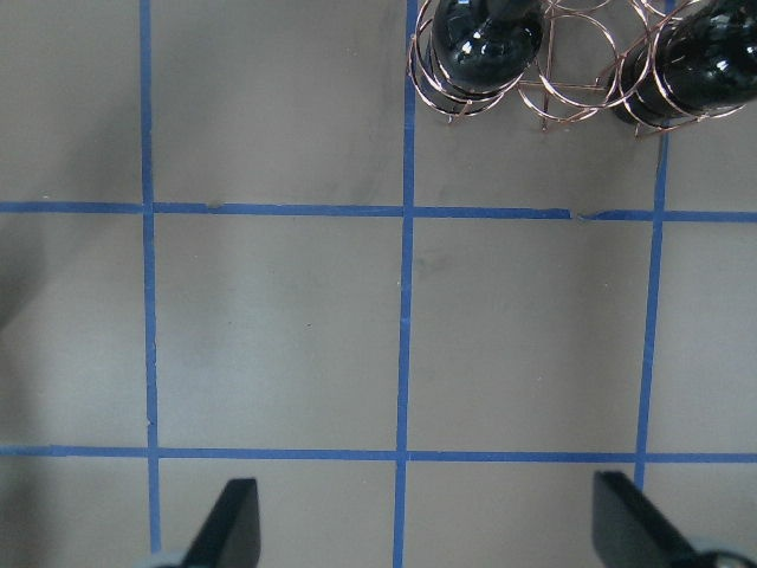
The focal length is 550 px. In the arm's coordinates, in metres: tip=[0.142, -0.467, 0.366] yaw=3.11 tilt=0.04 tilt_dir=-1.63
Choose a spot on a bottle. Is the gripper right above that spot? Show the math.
Bottle: at (485, 40)
Where the gripper would land: (394, 323)
Gap right in the picture ≈ 0.053 m
Gap up in the picture ≈ 0.194 m
Picture right, in the arm's axes = (cos(yaw), sin(yaw)) = (cos(3.11), sin(3.11)) = (-1.000, 0.032)
Picture up, in the arm's axes = (-sin(yaw), cos(yaw)) = (-0.032, -1.000)
Move = gap right × picture right + gap up × picture up = 0.053 × (-1.000, 0.032) + 0.194 × (-0.032, -1.000) = (-0.059, -0.192) m
New position = tip + move = (0.142, -0.467) + (-0.059, -0.192) = (0.083, -0.659) m
Length of the move = √((-0.059)² + (-0.192)²) = 0.201 m
Lined up (within 0.02 m)? 0.201 ≥ 0.02, so no
